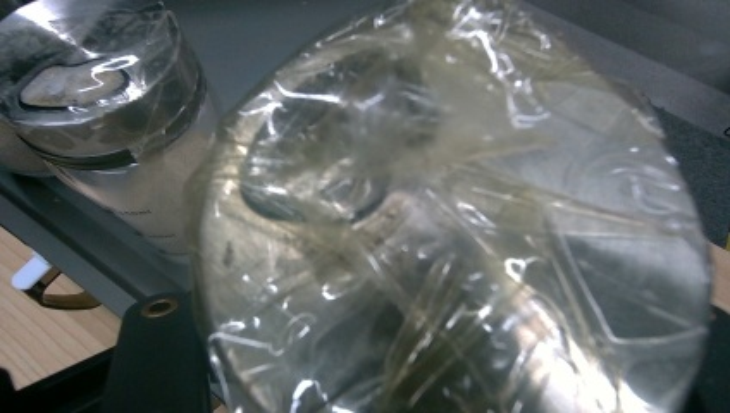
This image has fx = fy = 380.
- Pixel (167, 36): less than 5.5cm from camera? True or false?
= false
- Pixel (185, 345) or pixel (76, 222): which one is farther away from the camera?
= pixel (76, 222)
- Give me the range from the camera to pixel (93, 305). In cm, please. Number only.
= 24.0
- What's the z-distance of pixel (226, 21) from the camera, in cm? Number only.
= 28.7
- What's the extra depth of pixel (698, 76) beyond pixel (252, 121), in cm? Number only.
= 128.0
- distance from pixel (76, 222) to pixel (698, 76), in cm? Number only.
= 198.3
